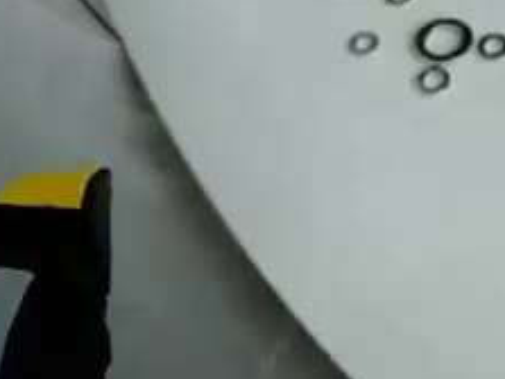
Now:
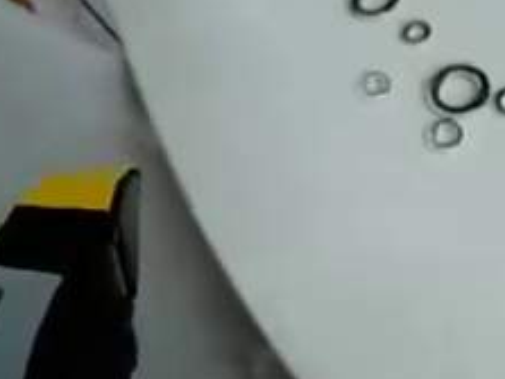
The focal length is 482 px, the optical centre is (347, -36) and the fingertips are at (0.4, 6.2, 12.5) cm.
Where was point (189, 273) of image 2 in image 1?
[207, 254]
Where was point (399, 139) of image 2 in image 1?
[387, 88]
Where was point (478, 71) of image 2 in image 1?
[461, 23]
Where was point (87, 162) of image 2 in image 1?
[78, 148]
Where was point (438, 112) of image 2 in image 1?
[424, 61]
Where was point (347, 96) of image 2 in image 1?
[336, 56]
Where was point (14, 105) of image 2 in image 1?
[16, 85]
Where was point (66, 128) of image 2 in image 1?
[68, 109]
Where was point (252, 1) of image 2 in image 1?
out of view
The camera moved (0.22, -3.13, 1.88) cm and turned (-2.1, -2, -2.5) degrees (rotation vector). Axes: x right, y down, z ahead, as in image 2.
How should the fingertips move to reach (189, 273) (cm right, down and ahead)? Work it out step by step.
Match in image 1: (207, 254)
Lens distortion: too large to triangulate
Depth by eye ≈ 21.0 cm
Right of the camera ≈ -8.5 cm
Down from the camera ≈ 16.6 cm
Offset = (right, down, depth) − fingertips = (-8.5, 16.6, 21.0) − (0.4, 6.2, 12.5) = (-8.9, 10.4, 8.5) cm
Would the fingertips close on that exact spot? no
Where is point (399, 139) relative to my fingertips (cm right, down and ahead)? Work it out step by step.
Match in image 1: (387, 88)
Lens distortion: too large to triangulate
Depth by eye ≈ 24.0 cm
Right of the camera ≈ 2.7 cm
Down from the camera ≈ 9.2 cm
Offset = (right, down, depth) − fingertips = (2.7, 9.2, 24.0) − (0.4, 6.2, 12.5) = (2.3, 3.0, 11.5) cm
Would the fingertips close on that exact spot? no
